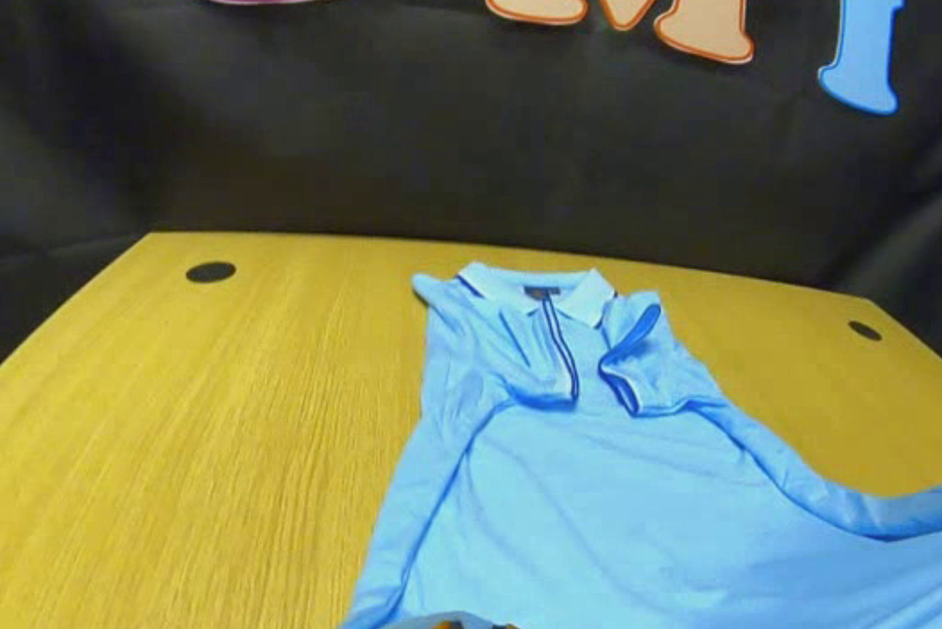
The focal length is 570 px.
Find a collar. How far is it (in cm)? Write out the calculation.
Pixel: (498, 287)
Edges: (467, 267), (609, 302)
Apparent size = sqrt((609 - 467)^2 + (302 - 267)^2) = 146 px
Actual size ≈ 15.1 cm
Depth = focal length * actual size / apparent size = 570 * 15.1 / 146 = 59.0 cm
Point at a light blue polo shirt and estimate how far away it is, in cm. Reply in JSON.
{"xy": [602, 520], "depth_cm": 32.3}
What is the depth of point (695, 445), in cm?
39.2
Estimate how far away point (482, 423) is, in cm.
37.9
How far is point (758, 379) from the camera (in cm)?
49.4
